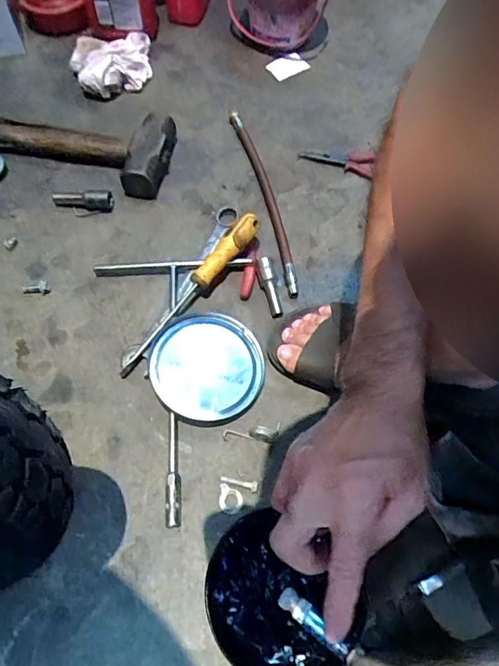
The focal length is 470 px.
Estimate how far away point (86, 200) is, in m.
0.620
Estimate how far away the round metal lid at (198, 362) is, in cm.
53.1
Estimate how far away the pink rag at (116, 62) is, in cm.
73.8
